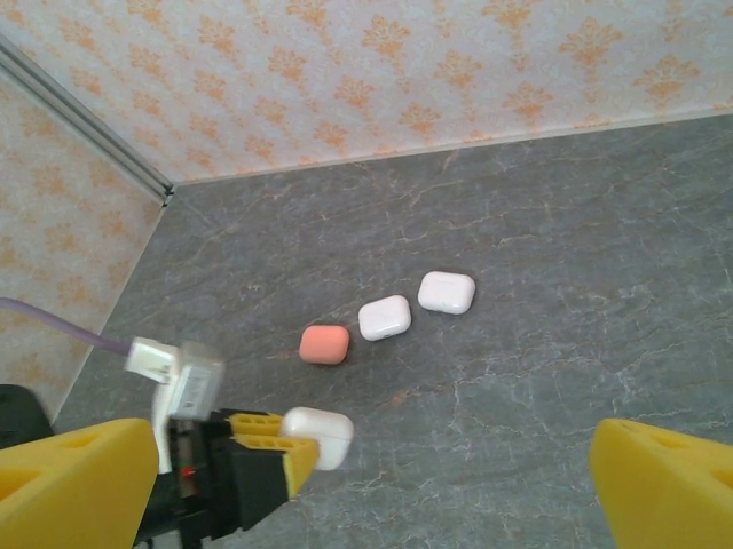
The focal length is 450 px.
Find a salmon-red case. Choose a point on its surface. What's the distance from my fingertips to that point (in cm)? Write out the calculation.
Where the fingertips would meet: at (372, 438), depth: about 9.3 cm
Salmon-red case: at (323, 344), depth: about 50.8 cm
Forward = object depth - fingertip depth = 50.8 - 9.3 = 41.5 cm
Right of the fingertips: about -5.4 cm
Down from the fingertips: about 4.9 cm
Straight-line distance = sqrt(forward^2 + right^2 + down^2) = sqrt(41.5^2 + (-5.4)^2 + 4.9^2) = 42.1 cm
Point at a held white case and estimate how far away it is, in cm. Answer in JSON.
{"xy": [322, 435], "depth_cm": 33.6}
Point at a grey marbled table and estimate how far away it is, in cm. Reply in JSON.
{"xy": [573, 287], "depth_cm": 44.4}
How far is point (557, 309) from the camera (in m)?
0.439
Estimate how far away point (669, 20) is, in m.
0.432
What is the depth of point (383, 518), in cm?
40.8
